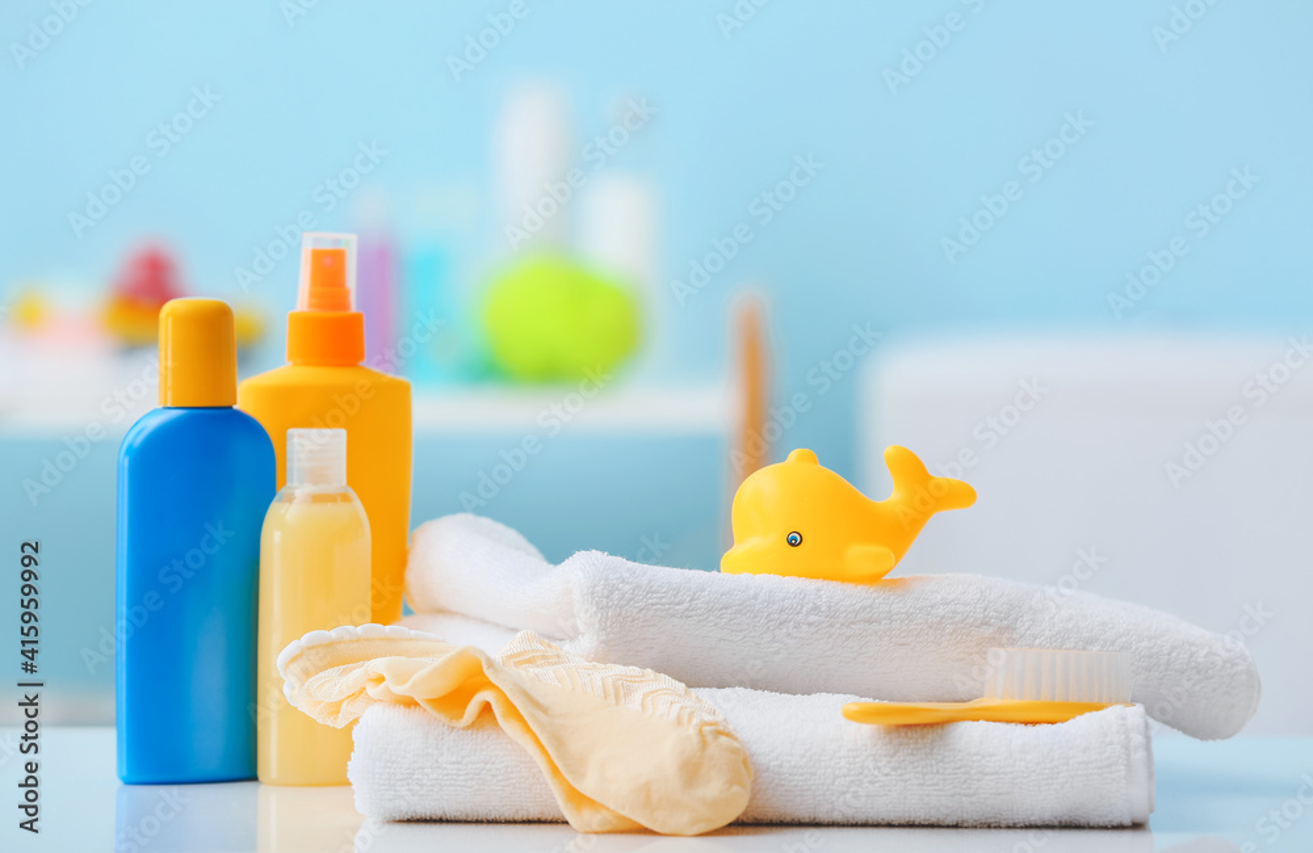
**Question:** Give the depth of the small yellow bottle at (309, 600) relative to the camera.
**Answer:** 76.6 cm

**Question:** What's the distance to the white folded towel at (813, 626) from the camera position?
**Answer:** 76.0 cm

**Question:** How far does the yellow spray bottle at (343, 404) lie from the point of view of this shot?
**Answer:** 81.0 cm

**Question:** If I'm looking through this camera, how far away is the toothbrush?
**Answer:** 73.4 cm

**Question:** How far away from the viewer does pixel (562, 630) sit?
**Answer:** 78.0 cm

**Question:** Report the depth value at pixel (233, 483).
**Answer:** 76.9 cm

